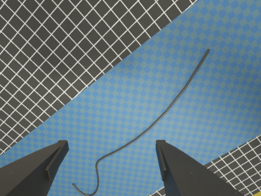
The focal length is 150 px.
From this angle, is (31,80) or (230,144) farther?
(230,144)

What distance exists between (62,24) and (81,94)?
100 millimetres

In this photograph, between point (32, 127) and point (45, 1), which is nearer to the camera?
point (45, 1)

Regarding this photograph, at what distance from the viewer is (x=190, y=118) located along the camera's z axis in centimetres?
24.7

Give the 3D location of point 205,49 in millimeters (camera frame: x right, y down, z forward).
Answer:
(104, -68, 215)

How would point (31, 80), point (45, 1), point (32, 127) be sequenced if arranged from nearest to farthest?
1. point (45, 1)
2. point (31, 80)
3. point (32, 127)

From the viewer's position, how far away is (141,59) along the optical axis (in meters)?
0.221

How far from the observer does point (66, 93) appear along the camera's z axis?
239mm

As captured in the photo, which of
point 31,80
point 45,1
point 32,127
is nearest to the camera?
point 45,1

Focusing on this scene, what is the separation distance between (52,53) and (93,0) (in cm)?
9.2

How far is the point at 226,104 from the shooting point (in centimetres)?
23.8

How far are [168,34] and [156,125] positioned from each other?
13.8cm

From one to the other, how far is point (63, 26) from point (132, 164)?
24.4 cm

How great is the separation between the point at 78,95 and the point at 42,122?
0.261 ft

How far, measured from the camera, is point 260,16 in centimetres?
20.1

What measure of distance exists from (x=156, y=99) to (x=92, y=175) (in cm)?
18.3

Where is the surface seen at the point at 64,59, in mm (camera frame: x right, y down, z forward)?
(-95, -56, 223)

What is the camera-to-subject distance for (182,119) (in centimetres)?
24.7

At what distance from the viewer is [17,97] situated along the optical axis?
24.2 cm

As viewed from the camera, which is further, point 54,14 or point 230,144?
point 230,144

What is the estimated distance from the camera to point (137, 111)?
24.5 centimetres

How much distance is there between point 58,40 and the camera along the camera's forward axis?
0.216 m

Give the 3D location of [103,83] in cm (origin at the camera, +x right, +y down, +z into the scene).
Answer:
(-4.1, -2.2, 23.2)
